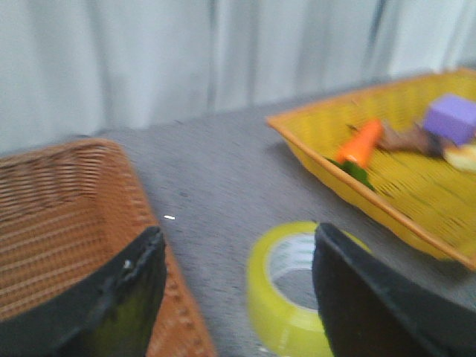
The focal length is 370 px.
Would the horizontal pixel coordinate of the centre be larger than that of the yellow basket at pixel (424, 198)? no
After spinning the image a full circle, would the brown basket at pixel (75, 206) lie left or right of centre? left
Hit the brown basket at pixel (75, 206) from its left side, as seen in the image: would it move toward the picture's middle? yes
